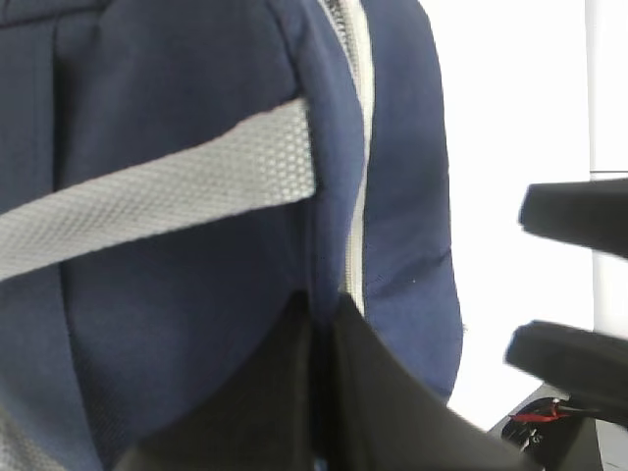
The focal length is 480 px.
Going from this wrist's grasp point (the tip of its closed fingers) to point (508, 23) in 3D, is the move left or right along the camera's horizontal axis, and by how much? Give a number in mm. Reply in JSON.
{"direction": "right", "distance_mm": 221}

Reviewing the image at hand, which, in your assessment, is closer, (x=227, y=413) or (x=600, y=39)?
(x=227, y=413)

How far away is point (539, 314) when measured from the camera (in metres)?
0.636

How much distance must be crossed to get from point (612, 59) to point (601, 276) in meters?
0.330

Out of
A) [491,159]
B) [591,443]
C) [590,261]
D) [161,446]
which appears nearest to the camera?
[161,446]

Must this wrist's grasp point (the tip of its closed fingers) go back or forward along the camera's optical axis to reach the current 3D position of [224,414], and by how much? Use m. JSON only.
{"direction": "back", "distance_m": 0.054}

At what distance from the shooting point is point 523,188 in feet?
1.957

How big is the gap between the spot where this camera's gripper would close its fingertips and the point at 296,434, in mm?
59

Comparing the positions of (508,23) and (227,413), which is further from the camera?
(508,23)

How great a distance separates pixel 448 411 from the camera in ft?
0.232

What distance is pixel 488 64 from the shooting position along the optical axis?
1.760 feet

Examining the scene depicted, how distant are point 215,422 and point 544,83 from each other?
2.174 feet

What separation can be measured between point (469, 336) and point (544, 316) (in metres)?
0.170

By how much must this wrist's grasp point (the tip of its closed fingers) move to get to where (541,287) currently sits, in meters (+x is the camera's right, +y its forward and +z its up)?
(0.295, 0.517, -0.057)

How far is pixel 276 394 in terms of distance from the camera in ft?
0.239

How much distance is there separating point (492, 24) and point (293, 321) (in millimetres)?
538

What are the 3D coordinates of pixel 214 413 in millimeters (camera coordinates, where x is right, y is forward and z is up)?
(-14, 67, -27)

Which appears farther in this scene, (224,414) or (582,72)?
(582,72)

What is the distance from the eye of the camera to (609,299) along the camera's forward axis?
2.546 ft

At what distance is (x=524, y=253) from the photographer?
60.5 centimetres

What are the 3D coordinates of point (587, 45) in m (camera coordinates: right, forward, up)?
(0.398, 0.709, 0.253)

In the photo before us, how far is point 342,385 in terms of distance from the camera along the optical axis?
7.9 centimetres

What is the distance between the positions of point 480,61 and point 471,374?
13.58 inches

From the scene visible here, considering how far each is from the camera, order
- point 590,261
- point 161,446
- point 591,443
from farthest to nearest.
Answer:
point 591,443
point 590,261
point 161,446

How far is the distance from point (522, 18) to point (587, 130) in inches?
8.88

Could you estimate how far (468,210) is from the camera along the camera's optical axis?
20.70 inches

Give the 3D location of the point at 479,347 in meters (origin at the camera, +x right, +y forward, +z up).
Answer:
(0.188, 0.551, -0.146)
